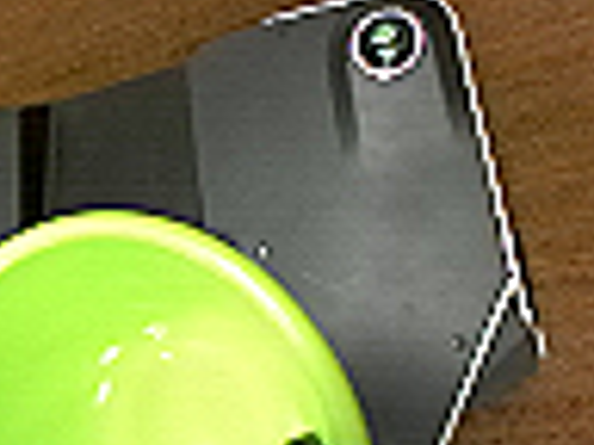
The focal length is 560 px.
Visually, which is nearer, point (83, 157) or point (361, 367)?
point (361, 367)

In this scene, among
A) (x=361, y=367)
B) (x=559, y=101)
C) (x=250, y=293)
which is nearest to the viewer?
(x=250, y=293)

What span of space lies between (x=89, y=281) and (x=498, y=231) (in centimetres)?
32.4

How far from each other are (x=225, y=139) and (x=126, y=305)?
32.6 centimetres

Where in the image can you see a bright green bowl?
[120, 373]

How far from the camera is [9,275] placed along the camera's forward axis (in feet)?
0.459

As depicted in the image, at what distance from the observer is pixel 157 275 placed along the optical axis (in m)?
0.151

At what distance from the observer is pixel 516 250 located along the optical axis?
1.391 feet

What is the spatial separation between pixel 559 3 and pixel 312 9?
0.252 m

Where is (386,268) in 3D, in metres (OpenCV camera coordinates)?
(0.065, 0.034, 0.420)

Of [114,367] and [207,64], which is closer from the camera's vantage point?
[114,367]

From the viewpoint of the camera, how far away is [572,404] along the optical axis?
0.493 meters

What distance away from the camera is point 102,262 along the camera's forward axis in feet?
0.481

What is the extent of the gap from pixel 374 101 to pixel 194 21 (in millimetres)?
380

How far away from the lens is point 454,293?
1.326 feet

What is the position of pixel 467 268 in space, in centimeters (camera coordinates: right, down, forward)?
(11.9, 3.3, 40.6)

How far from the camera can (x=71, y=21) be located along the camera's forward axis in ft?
2.562

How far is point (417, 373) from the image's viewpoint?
1.303 ft
